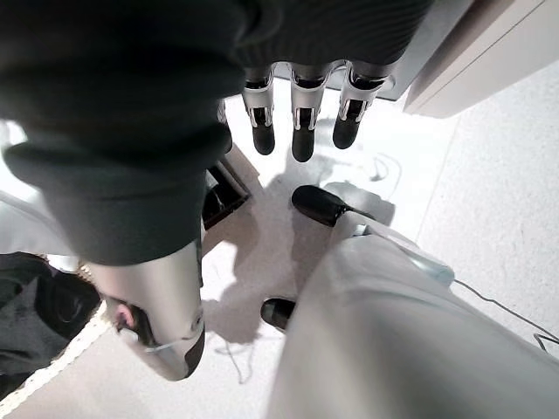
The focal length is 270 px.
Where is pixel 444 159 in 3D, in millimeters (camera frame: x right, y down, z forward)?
(377, -135, 588)

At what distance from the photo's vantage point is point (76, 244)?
76mm

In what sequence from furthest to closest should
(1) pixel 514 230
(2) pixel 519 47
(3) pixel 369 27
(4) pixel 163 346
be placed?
(1) pixel 514 230 → (2) pixel 519 47 → (4) pixel 163 346 → (3) pixel 369 27

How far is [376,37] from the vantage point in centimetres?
6.8

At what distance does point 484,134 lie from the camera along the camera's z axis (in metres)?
0.57

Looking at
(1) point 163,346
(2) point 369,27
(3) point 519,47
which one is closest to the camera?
(2) point 369,27

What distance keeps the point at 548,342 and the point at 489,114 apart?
1.622ft

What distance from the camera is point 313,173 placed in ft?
2.06

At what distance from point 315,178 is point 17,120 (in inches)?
23.74

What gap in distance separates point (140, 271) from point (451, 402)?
12.0 cm

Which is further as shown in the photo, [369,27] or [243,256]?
[243,256]

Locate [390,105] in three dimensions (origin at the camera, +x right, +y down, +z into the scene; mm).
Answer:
(267, -252, 593)

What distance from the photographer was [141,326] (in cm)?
9.2

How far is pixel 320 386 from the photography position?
13.4 centimetres

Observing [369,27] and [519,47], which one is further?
[519,47]

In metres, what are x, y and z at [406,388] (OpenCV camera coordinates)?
(0.056, 0.067, 0.111)

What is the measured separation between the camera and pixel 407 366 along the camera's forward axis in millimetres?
120

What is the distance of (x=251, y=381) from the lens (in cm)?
69.6

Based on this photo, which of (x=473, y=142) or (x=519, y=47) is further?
(x=473, y=142)

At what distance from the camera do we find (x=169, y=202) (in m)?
0.07

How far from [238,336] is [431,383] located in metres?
0.64

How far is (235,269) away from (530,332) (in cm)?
65.5

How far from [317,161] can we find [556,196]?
1.605ft
